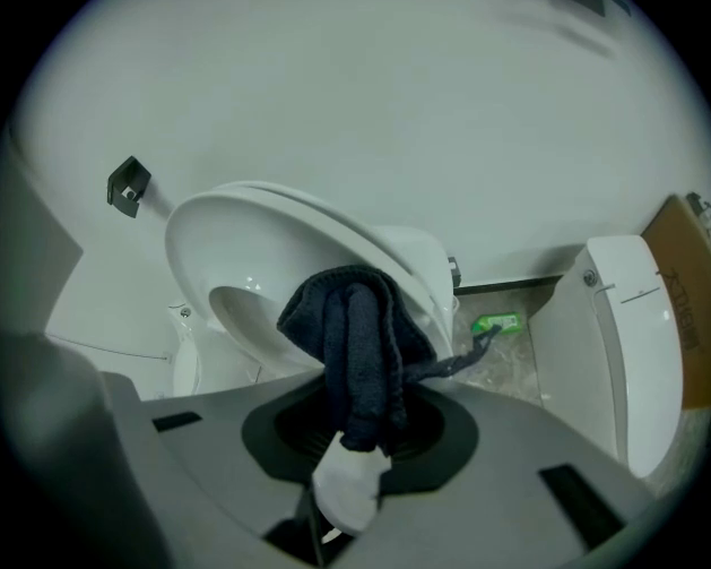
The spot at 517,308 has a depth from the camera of 25.0 in.
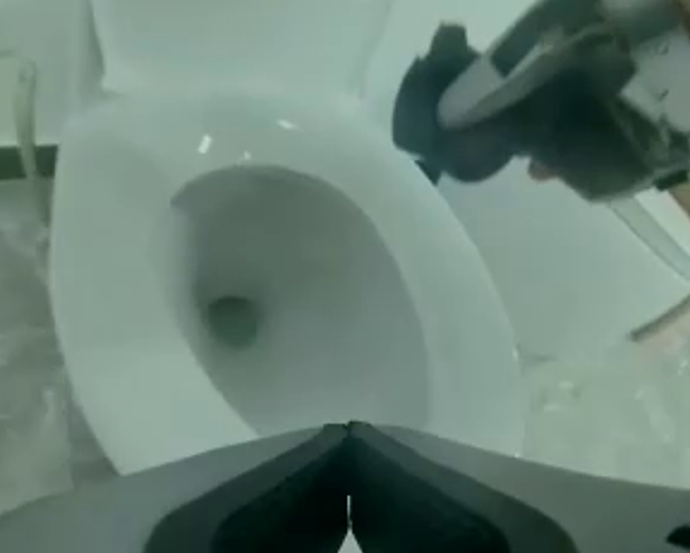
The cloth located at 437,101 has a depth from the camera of 8.0 in.
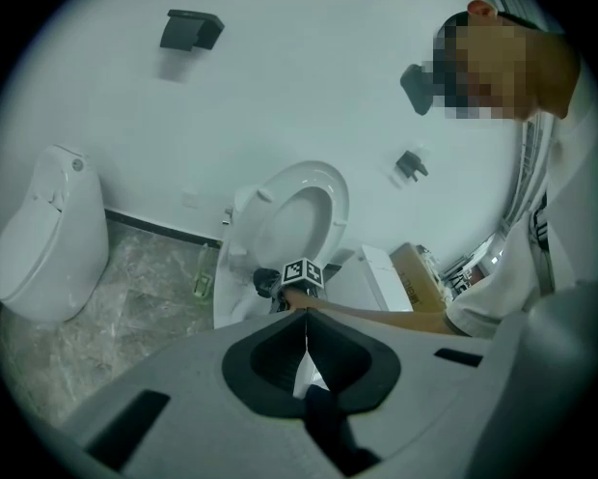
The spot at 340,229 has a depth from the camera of 19.3 in.
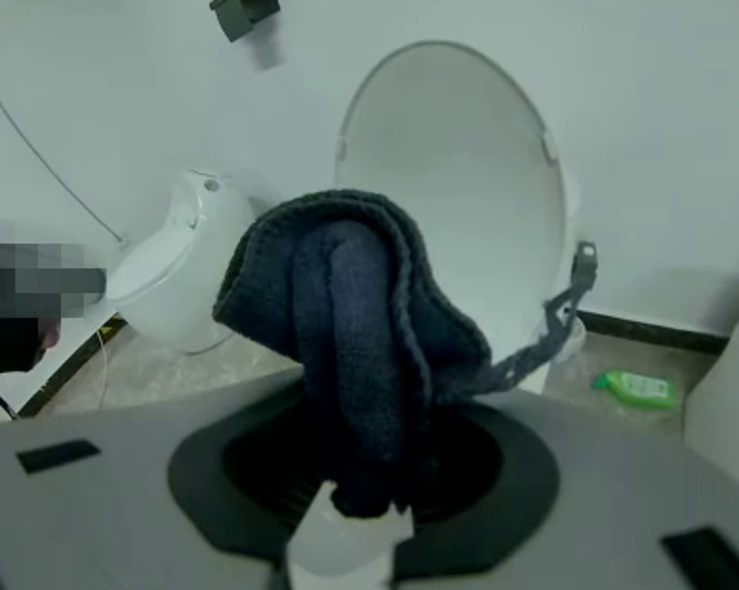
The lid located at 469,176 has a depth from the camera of 12.8 in.
